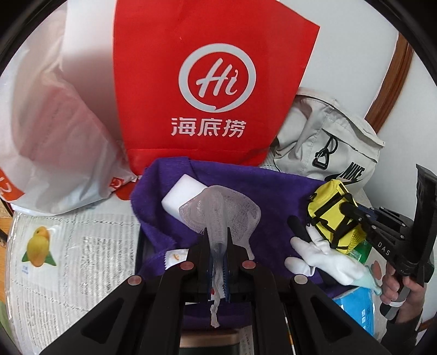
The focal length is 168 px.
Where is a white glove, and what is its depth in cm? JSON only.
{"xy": [325, 259], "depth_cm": 16.9}
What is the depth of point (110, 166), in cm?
20.4
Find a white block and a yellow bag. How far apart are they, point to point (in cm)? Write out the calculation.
White block: pixel (180, 197), depth: about 19.8 cm
Yellow bag: pixel (333, 218), depth: about 19.5 cm
Difference in the image plane: about 21.4 cm
Depth difference = 19.8 - 19.5 = 0.3 cm
Total distance = sqrt(difference in the image plane^2 + depth difference^2) = sqrt(21.4^2 + 0.3^2) = 21.4 cm
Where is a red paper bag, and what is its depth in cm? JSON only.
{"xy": [213, 82], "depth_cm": 15.4}
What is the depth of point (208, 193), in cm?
15.0
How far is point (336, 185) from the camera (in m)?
0.20
